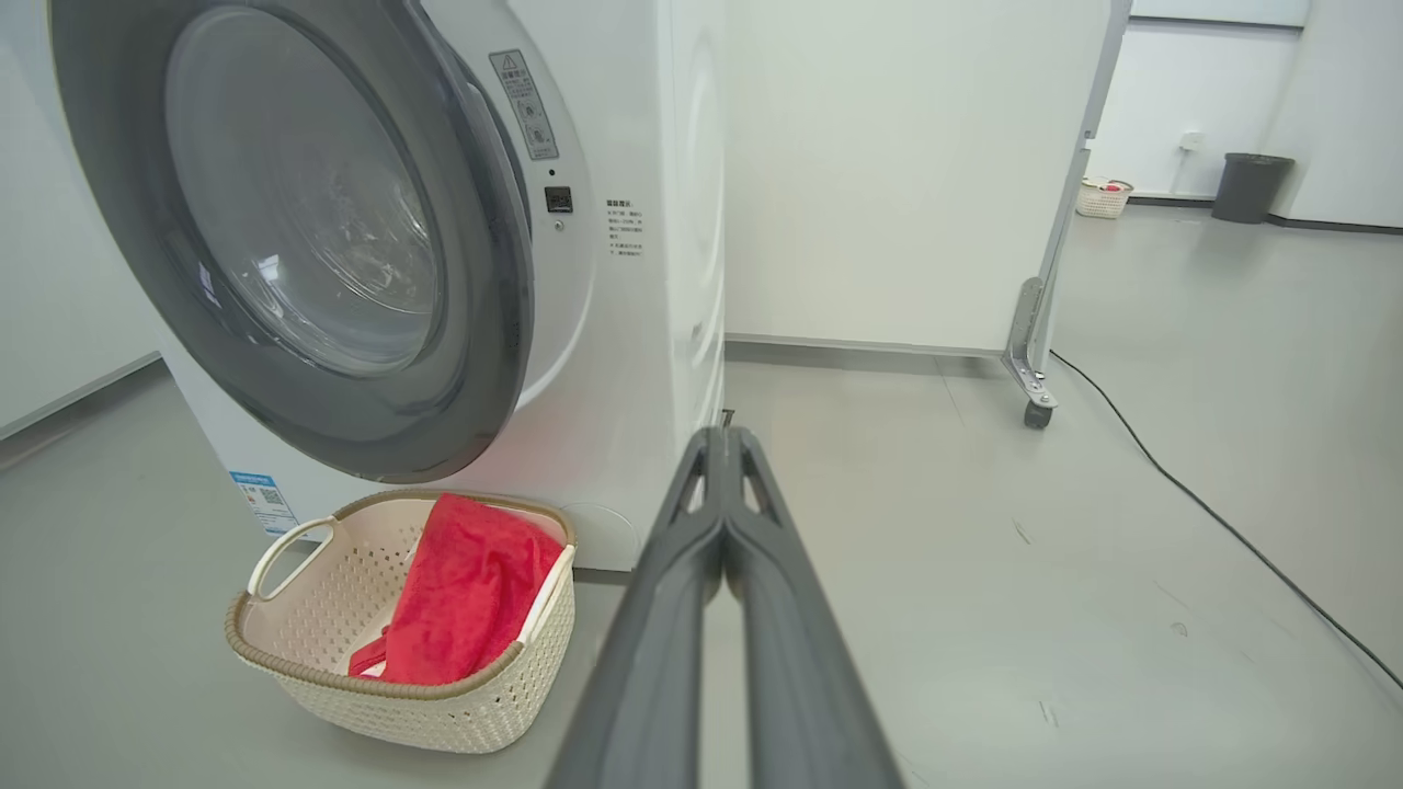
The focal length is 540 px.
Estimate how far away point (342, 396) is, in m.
0.507
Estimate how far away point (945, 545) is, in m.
0.728
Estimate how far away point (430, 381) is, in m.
0.473
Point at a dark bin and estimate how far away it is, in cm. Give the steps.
Pixel: (1248, 187)
Edge pixels: (1221, 180), (1277, 194)
Apparent size = sqrt((1277 - 1221)**2 + (194 - 180)**2) = 58 px
Physical size ~ 22.9 cm
Depth = focal length * physical size / apparent size = 540 * 22.9 / 58 = 213.2 cm
